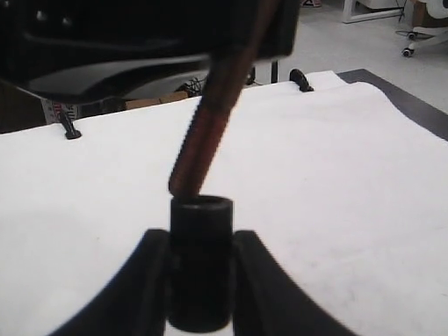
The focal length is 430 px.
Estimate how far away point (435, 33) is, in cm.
279.5
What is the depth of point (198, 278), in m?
0.11
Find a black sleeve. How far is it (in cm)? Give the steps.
Pixel: (200, 285)
Endpoints: (200, 333), (202, 195)
Apparent span = sqrt((202 - 200)^2 + (333 - 195)^2) = 138 px
Real span ≈ 3.3 cm
Depth = focal length * real span / apparent span = 430 * 3.3 / 138 = 10.3 cm
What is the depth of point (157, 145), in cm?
62.2
